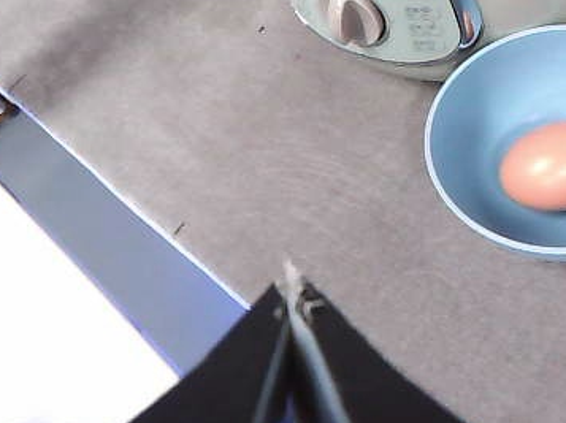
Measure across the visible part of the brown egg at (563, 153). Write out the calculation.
Actual size ≈ 4.3 cm
Edge pixels: (563, 121), (563, 209)
Size in pixels = 209 - 121 = 88 px
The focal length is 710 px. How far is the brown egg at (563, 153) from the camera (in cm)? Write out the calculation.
Distance = focal length * actual size / size in pixels = 710 * 4.3 / 88 = 34.7 cm
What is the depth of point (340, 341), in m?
0.10
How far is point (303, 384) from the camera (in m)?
0.11
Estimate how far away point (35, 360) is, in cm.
44.6
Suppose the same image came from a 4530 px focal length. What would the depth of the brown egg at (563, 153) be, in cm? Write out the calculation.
Distance = focal length * actual size / size in pixels = 4530 * 4.3 / 88 = 221.4 cm
